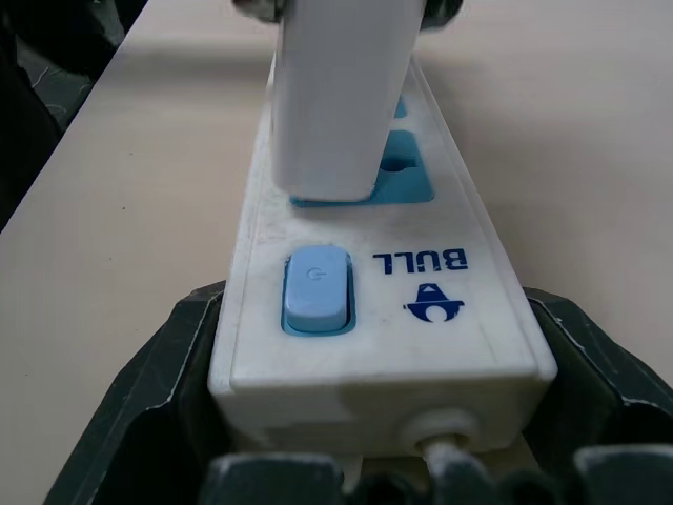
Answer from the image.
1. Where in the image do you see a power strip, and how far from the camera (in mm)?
[421, 317], 69 mm
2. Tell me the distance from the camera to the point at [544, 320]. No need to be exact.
Roughly 73 mm from the viewpoint.
